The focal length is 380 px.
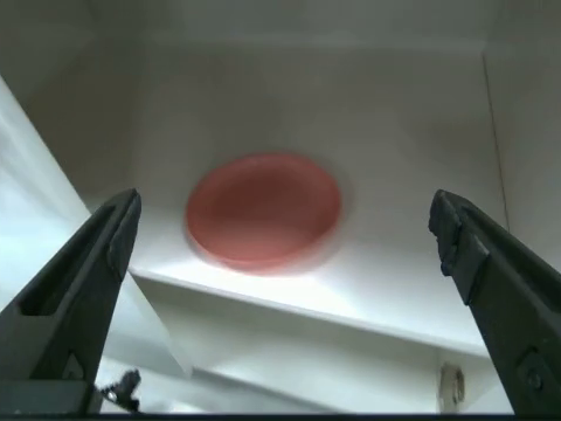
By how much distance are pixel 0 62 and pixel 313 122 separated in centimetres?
49.1

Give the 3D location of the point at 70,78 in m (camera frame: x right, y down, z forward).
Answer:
(-0.351, -0.220, 0.617)

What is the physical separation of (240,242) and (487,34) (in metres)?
0.466

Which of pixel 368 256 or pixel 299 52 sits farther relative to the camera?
pixel 299 52

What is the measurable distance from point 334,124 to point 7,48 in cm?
51.8

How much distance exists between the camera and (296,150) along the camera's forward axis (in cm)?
46.7

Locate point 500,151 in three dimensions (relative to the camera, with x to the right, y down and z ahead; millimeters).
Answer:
(240, -65, 427)

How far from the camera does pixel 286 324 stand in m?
0.613

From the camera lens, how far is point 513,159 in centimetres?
38.7

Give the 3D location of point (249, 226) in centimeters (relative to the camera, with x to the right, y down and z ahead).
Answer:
(-3.2, 1.6, 38.4)

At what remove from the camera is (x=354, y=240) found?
38.0 centimetres

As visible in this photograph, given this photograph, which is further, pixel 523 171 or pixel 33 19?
pixel 33 19

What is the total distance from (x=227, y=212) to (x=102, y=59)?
0.439m

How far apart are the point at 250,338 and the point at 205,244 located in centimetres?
29.0

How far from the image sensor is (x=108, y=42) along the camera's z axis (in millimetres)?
666

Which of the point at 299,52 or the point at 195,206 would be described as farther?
the point at 299,52

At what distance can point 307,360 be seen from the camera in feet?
1.902

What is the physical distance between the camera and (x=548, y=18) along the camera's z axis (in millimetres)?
366

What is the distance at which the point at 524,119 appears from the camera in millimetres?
376

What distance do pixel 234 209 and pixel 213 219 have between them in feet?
0.079

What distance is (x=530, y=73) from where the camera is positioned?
1.241ft
